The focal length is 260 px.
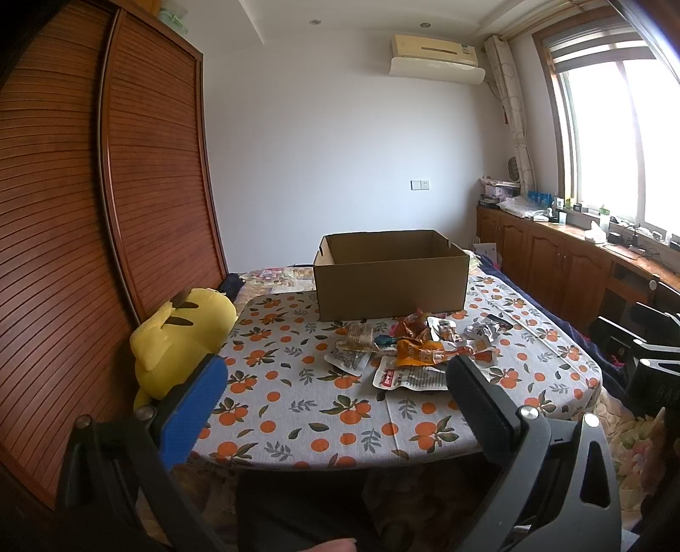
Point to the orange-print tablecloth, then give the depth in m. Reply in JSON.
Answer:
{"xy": [289, 395], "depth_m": 0.347}

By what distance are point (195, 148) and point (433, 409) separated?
137.0 cm

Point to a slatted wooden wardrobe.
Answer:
[85,212]

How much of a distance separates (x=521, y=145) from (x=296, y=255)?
227.6 centimetres

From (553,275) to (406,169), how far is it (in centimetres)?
147.6

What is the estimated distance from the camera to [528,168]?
5.335 ft

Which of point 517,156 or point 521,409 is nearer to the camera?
point 521,409

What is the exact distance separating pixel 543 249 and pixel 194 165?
2.124 meters

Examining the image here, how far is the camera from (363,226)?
2.272 m

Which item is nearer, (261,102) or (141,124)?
(141,124)

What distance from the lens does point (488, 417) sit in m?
0.069

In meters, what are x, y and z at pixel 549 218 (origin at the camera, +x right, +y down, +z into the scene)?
(1.527, -0.455, 1.385)

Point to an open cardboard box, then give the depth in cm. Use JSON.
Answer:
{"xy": [391, 276], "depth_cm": 48.1}

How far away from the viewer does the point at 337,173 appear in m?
2.087

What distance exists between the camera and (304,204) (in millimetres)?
2185

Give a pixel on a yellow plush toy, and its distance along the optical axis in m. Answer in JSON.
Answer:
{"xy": [179, 340], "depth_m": 0.588}

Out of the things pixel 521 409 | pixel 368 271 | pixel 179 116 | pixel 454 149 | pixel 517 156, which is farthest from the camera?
pixel 454 149

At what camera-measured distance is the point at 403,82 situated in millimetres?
1752

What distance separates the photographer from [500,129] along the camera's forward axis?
1.875 meters

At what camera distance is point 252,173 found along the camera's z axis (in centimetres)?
205.3

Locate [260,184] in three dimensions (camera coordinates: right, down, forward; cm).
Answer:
(-67.9, -85.3, 209.5)
